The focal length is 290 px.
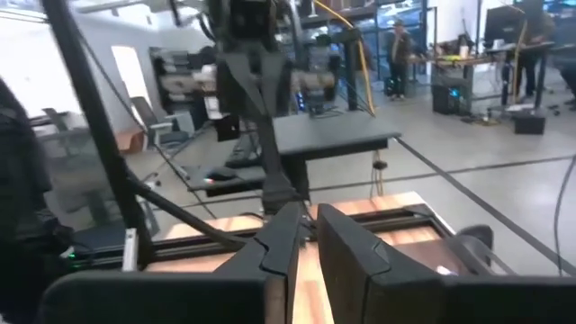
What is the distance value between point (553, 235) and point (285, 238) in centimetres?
248.2

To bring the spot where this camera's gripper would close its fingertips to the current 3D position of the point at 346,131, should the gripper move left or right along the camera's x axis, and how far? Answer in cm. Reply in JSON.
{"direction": "right", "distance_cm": 22.3}

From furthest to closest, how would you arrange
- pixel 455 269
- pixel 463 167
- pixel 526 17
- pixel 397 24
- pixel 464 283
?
pixel 397 24, pixel 526 17, pixel 463 167, pixel 455 269, pixel 464 283

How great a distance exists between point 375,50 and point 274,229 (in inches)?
228.09

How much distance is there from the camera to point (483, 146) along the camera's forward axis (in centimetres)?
335.1

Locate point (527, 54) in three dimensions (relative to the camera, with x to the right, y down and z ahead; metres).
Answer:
(3.108, -1.400, 3.693)

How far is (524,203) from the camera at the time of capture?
218.8 centimetres

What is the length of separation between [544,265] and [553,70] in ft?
13.205

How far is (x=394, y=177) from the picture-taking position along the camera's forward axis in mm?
2953

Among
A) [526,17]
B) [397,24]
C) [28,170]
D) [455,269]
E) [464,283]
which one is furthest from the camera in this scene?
[397,24]

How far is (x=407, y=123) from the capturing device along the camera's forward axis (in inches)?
183.05

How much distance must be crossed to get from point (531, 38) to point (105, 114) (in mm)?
4788

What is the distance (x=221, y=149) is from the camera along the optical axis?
1.346m

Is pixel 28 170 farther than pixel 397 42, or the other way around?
pixel 397 42

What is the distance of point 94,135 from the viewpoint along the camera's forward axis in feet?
2.059

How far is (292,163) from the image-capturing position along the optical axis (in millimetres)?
1035

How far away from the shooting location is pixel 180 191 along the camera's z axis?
3390 mm

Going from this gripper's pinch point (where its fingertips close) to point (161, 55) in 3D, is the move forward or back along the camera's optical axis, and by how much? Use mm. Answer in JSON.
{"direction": "forward", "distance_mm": 164}

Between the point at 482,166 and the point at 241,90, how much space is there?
3.317 metres

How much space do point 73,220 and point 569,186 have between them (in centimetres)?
358.4

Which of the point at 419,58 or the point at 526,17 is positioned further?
the point at 419,58

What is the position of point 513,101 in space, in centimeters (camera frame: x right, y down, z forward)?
(320.6, -87.8, 404.8)

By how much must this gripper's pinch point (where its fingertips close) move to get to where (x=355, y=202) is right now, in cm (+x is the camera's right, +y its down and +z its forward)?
(20.3, 10.0, 77.3)

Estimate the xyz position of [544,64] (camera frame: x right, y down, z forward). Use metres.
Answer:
(3.327, -1.277, 3.708)

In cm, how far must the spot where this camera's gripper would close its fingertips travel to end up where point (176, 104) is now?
23.0

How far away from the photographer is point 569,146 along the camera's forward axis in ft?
9.840

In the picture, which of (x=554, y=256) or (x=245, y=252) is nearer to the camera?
(x=245, y=252)
